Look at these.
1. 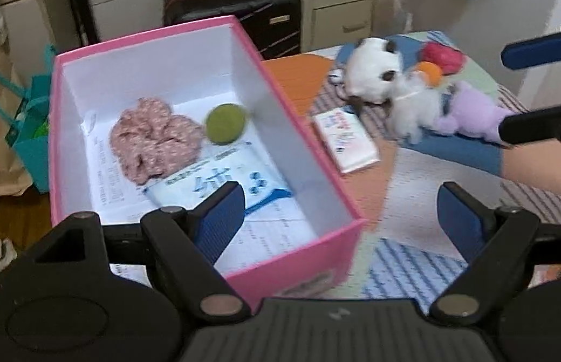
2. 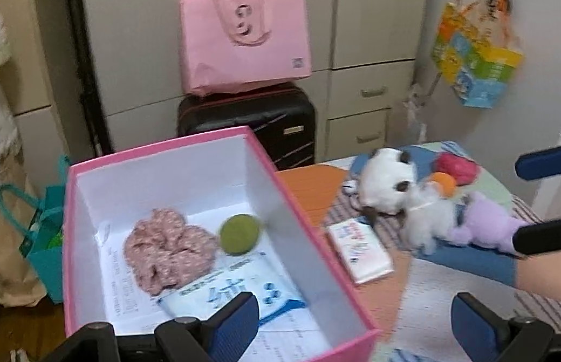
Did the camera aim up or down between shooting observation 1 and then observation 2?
Up
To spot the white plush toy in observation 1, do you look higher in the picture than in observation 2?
Yes
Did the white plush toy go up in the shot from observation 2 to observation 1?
Yes
